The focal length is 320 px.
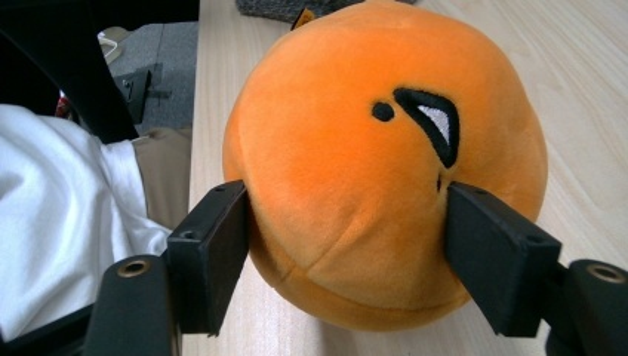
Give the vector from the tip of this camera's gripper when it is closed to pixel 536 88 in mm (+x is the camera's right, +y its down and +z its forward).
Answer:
(146, -69, 109)

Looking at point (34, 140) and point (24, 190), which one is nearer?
point (24, 190)

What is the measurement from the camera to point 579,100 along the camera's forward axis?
211 mm

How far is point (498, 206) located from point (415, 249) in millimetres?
23

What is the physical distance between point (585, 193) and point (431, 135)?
0.504ft

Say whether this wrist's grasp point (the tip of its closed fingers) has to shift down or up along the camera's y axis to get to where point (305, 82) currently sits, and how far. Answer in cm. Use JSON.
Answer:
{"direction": "up", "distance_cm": 3.3}

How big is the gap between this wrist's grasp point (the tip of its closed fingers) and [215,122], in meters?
0.163

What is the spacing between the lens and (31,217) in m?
0.226

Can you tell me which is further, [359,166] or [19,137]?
[19,137]

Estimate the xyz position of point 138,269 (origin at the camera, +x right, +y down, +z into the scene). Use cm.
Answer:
(-3.4, 1.8, 6.3)

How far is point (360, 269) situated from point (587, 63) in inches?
10.07

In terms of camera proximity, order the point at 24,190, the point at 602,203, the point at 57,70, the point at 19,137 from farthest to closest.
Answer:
the point at 57,70 → the point at 19,137 → the point at 24,190 → the point at 602,203

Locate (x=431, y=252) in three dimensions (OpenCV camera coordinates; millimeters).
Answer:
(32, 20, 87)

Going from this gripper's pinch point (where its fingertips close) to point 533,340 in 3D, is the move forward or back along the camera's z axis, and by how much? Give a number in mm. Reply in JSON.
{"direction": "forward", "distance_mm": 25}

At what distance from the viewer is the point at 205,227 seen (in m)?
0.069

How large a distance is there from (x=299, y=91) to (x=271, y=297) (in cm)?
12.1

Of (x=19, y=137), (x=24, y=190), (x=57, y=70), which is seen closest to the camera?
(x=24, y=190)

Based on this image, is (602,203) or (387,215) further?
(602,203)

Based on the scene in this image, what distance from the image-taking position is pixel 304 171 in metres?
0.082

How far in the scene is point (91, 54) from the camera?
1.231ft

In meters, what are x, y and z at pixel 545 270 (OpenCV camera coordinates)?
(0.045, 0.018, 0.062)

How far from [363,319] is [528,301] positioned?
4.0cm

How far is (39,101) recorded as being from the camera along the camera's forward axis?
3.057 ft

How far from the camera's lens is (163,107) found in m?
1.256

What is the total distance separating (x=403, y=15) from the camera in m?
0.095

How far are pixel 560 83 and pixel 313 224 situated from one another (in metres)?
0.234

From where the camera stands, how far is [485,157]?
0.290 ft
